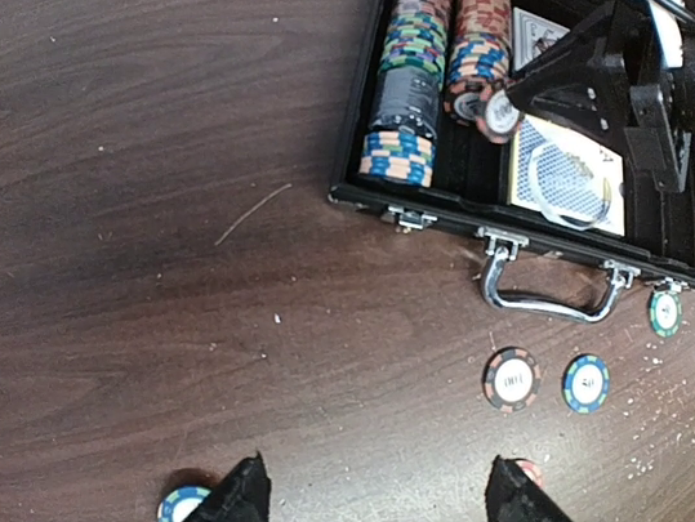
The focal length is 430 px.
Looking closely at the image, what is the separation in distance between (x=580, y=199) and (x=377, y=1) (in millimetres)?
181

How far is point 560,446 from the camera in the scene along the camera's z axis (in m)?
0.248

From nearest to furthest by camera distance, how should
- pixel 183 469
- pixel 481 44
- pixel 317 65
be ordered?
pixel 183 469
pixel 481 44
pixel 317 65

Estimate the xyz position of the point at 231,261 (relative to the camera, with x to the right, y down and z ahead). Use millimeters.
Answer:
(-65, 0, 237)

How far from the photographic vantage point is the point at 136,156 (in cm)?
23.8

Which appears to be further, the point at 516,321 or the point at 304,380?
the point at 516,321

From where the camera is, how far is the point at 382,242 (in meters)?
0.252

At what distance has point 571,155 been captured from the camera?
9.68 inches

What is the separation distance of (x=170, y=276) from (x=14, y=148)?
0.486ft

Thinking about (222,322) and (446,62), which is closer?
(222,322)

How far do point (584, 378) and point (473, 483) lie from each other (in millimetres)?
103

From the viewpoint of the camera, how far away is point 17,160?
0.736 feet

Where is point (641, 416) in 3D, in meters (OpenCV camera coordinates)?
(0.220, 0.119, 0.261)

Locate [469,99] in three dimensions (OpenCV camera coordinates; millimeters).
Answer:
(72, -96, 239)

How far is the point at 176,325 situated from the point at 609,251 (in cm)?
26.4

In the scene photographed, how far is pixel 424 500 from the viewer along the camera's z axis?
0.230 m

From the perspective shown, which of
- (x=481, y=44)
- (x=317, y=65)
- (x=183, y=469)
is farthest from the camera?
(x=317, y=65)

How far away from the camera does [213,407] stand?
22.3 centimetres

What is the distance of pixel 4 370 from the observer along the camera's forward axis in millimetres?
204

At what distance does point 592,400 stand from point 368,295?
0.173 m

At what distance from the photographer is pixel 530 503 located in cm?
6.8

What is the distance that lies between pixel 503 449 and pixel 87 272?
0.273 meters

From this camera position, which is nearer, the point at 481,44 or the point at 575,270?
the point at 481,44
